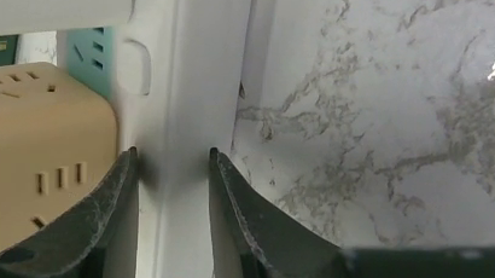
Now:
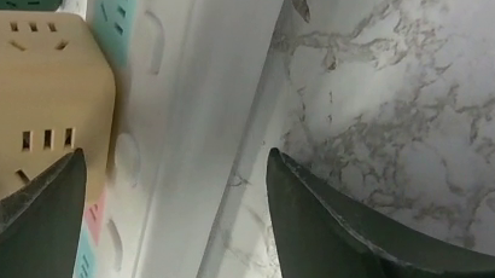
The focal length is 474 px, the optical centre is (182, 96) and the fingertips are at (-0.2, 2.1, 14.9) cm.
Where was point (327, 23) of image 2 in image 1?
[260, 99]
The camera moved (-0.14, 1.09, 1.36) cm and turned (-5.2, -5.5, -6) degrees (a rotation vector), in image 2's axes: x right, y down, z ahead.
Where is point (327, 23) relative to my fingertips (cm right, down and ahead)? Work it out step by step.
Match in image 1: (260, 99)
Lens distortion: small
With the camera's turn undone = (260, 99) rotated by (5.2, 5.5, 6) degrees = (309, 66)
Parallax in y = 66 - 23 = 43 px
Pixels from centre = 66 - 96 = -30 px
Depth = (focal length × move down - pixels from centre × move ahead) / parallax = (474 × 1.09 - (-30) × 1.36) / 43 = (516.66 - (-40.8)) / 43 = 557.46 / 43 = 13.0 cm
Right of the camera = (x - centre x) × depth / focal length = (327 - 182) × 13.0 / 474 = 4.0 cm
Down from the camera = (y - centre y) × depth / focal length = (23 - 96) × 13.0 / 474 = -2.0 cm
Offset = (right, down, depth) - fingertips = (4.0, -2.0, 13.0) - (-0.2, 2.1, 14.9) = (4.2, -4.1, -1.9) cm
Between the fingers? no
